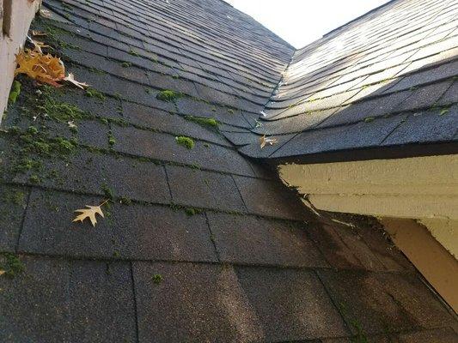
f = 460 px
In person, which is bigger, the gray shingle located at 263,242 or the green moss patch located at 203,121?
The gray shingle

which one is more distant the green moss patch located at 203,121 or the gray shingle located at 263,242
The green moss patch

